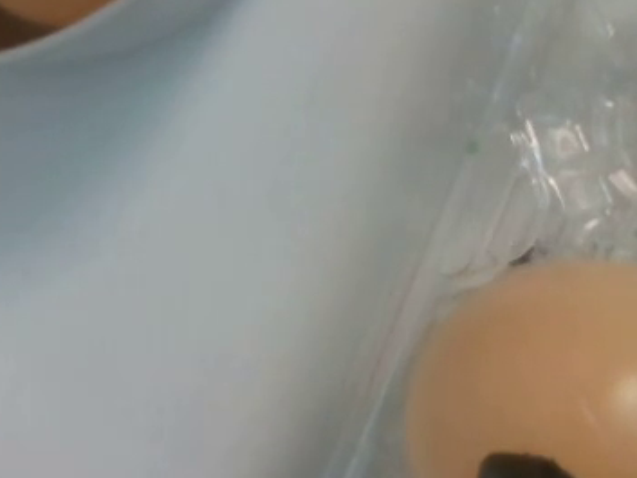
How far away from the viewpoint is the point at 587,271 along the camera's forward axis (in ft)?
0.493

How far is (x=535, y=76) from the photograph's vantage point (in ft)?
0.599

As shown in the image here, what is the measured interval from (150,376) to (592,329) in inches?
3.49

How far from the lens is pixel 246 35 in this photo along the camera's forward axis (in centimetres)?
19.6

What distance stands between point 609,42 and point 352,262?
0.175 feet

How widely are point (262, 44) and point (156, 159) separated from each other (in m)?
0.028

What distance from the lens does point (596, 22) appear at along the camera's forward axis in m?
0.180

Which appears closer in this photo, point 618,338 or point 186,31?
point 618,338

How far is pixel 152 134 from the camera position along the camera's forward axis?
7.90 inches

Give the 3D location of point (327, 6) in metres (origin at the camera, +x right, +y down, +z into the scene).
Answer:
(0.001, -0.040, 0.193)

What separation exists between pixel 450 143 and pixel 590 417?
0.215 feet

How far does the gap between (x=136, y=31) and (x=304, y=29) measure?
0.100 ft

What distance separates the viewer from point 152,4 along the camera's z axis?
0.544ft

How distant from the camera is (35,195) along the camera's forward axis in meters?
0.207

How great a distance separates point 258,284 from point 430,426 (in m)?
0.055

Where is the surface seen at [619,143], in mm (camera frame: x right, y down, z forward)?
(47, -15, 178)

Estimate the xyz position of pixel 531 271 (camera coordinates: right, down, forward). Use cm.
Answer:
(2.9, 0.5, 15.4)

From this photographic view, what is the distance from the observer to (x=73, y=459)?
0.202m

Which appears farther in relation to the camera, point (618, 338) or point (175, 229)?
point (175, 229)

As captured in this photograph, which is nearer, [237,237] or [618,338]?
[618,338]

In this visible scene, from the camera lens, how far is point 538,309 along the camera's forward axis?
145 mm
